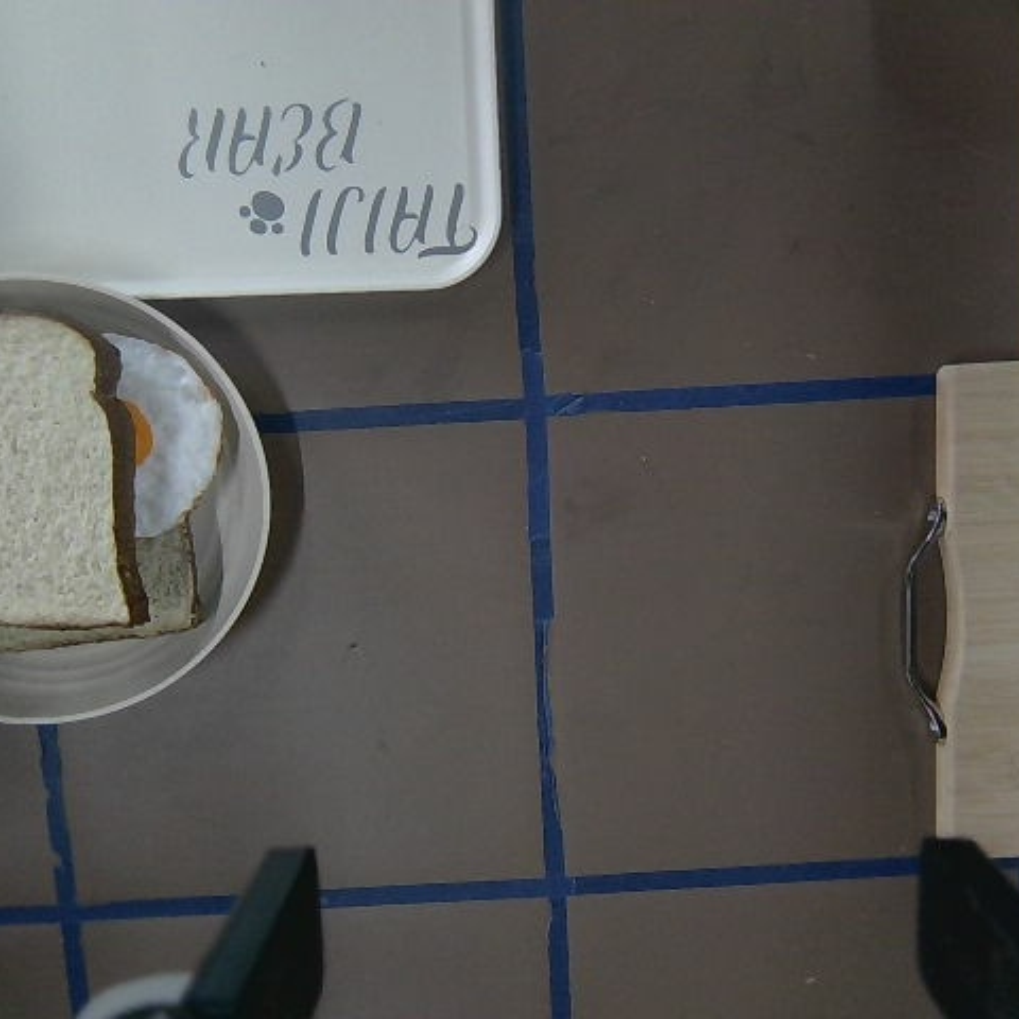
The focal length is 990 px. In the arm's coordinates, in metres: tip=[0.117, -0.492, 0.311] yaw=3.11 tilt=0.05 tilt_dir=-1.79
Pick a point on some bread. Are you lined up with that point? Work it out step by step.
Bread: pixel (5, 470)
Going straight down, the gripper lands at: (561, 588)
Offset right in the picture ≈ -0.242 m
Offset up in the picture ≈ 0.063 m
Picture right, in the arm's axes = (cos(yaw), sin(yaw)) = (cos(3.11), sin(3.11)) = (-1.000, 0.032)
Picture up, in the arm's axes = (-sin(yaw), cos(yaw)) = (-0.032, -1.000)
Move = offset right * picture right + offset up * picture up = -0.242 * (-1.000, 0.032) + 0.063 * (-0.032, -1.000) = (0.240, -0.071) m
Goal = tip + move = (0.117, -0.492) + (0.240, -0.071) = (0.357, -0.563) m
Distance to move = sqrt(0.240^2 + (-0.071)^2) = 0.250 m
Lined up (within 0.02 m)? 0.250 >= 0.02, so no
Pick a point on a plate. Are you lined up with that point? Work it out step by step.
Plate: pixel (66, 693)
Going straight down, the gripper lands at: (561, 588)
Offset right in the picture ≈ -0.230 m
Offset up in the picture ≈ -0.040 m
Picture right, in the arm's axes = (cos(yaw), sin(yaw)) = (cos(3.11), sin(3.11)) = (-1.000, 0.032)
Picture up, in the arm's axes = (-sin(yaw), cos(yaw)) = (-0.032, -1.000)
Move = offset right * picture right + offset up * picture up = -0.230 * (-1.000, 0.032) + (-0.040) * (-0.032, -1.000) = (0.231, 0.033) m
Goal = tip + move = (0.117, -0.492) + (0.231, 0.033) = (0.348, -0.459) m
Distance to move = sqrt(0.231^2 + 0.033^2) = 0.233 m
Lined up (within 0.02 m)? 0.233 >= 0.02, so no
